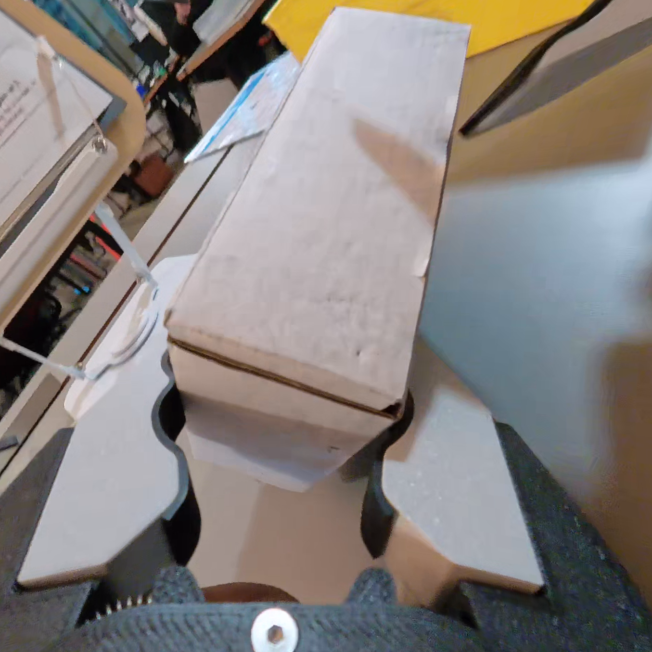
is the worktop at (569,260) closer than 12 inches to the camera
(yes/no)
yes
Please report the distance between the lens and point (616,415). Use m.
around 0.140 meters
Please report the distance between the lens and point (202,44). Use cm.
around 245.6 centimeters
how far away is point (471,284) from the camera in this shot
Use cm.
around 20.8 centimeters
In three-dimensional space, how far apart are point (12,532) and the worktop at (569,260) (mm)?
around 213 millimeters
